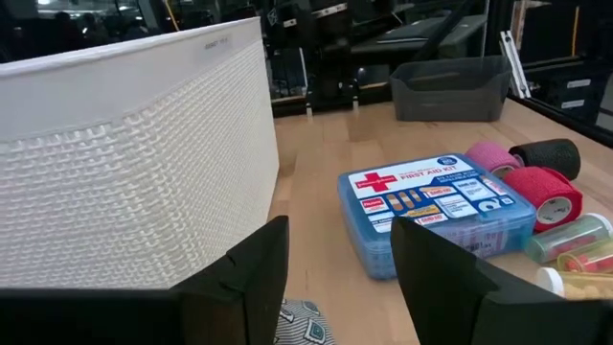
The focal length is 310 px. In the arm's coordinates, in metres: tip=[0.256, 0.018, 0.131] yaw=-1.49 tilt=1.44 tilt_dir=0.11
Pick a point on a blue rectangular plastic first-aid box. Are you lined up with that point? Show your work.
Blue rectangular plastic first-aid box: pixel (436, 213)
Going straight down, the gripper lands: below the picture
Error right in the picture ≈ 0.089 m
Error up in the picture ≈ 0.152 m
Picture right, in the arm's axes = (cos(yaw), sin(yaw)) = (cos(-1.49), sin(-1.49)) = (0.081, -0.997)
Picture up, in the arm's axes = (-sin(yaw), cos(yaw)) = (0.997, 0.081)
Move = error right × picture right + error up × picture up = 0.089 × (0.081, -0.997) + 0.152 × (0.997, 0.081) = (0.159, -0.076) m
Goal = tip + move = (0.256, 0.018) + (0.159, -0.076) = (0.415, -0.058) m
Length of the move = √(0.159² + (-0.076)²) = 0.176 m
Lined up (within 0.02 m)? 0.176 ≥ 0.02, so no
